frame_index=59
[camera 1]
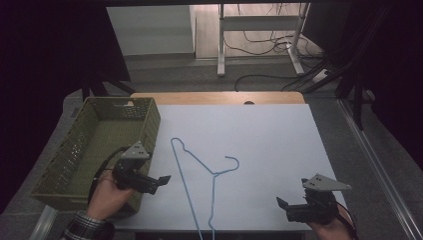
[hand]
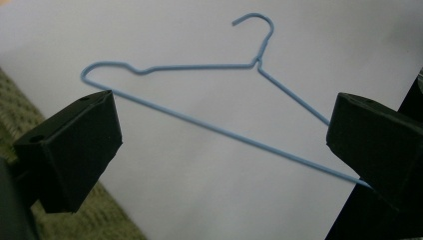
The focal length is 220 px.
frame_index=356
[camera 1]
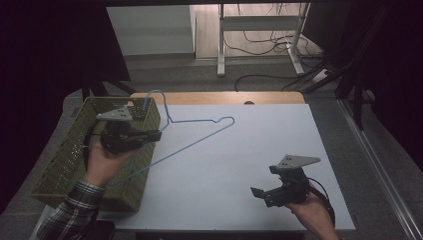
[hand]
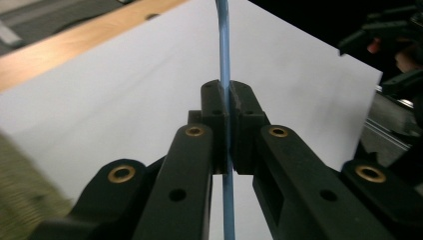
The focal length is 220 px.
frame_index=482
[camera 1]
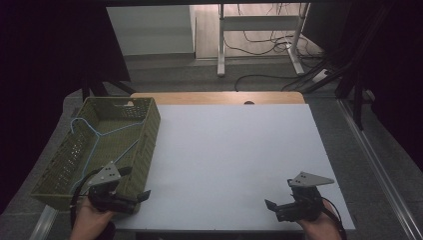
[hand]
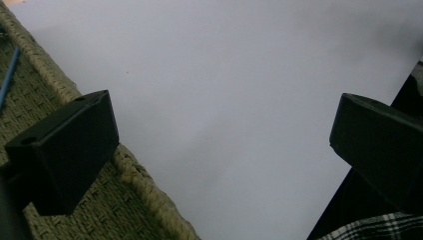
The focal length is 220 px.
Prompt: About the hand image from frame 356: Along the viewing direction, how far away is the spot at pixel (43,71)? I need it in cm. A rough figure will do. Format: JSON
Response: {"value_cm": 36}

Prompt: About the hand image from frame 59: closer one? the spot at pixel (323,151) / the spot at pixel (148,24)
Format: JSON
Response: {"value": "spot at pixel (323,151)"}

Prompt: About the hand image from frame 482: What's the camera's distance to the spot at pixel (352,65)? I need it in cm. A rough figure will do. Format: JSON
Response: {"value_cm": 32}

